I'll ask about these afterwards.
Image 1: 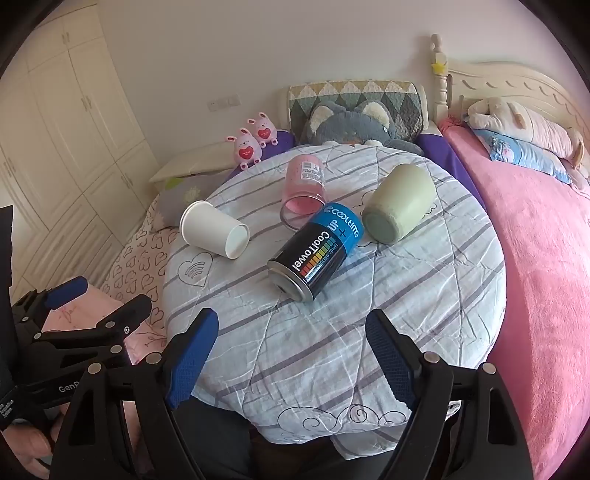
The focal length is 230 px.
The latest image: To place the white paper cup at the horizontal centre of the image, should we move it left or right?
Right.

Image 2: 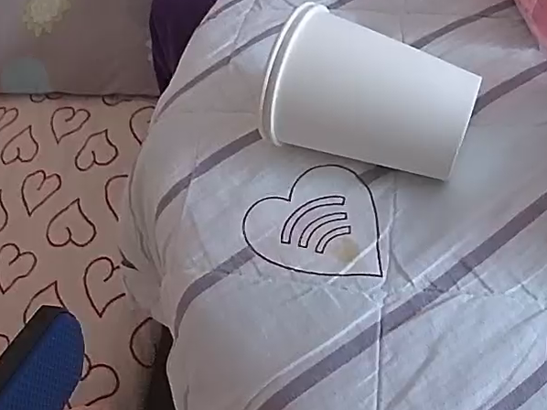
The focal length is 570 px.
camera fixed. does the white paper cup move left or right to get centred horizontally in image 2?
Left.

